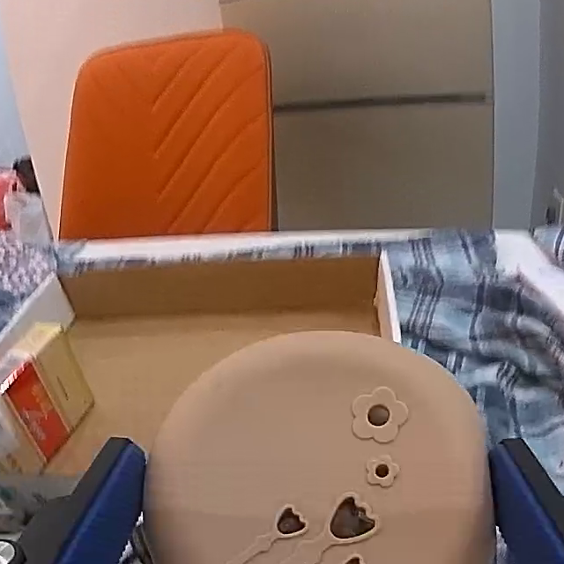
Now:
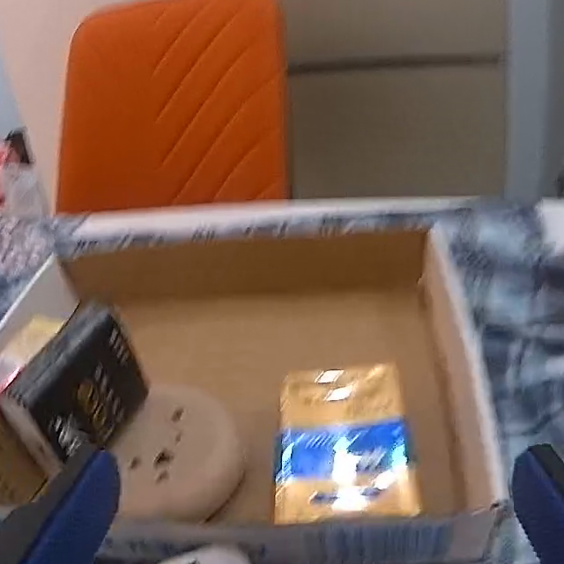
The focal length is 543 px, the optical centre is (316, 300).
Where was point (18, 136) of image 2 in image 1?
[24, 164]
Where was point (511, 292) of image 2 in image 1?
[456, 311]
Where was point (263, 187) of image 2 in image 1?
[248, 219]
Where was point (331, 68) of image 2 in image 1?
[324, 106]
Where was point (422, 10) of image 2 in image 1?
[410, 50]
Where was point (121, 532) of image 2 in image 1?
hidden
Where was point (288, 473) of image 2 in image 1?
hidden
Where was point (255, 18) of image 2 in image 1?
[244, 62]
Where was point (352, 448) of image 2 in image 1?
hidden
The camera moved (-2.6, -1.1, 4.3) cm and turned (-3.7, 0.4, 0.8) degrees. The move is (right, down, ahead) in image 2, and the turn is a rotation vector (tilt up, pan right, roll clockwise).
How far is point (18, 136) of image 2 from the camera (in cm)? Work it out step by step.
Same point in image 1: (24, 164)
Lens distortion: too large to triangulate
Depth by eye ≈ 259.0 cm
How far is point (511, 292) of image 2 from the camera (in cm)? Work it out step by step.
Same point in image 1: (456, 311)
Lens distortion: too large to triangulate
Depth by eye ≈ 30.3 cm
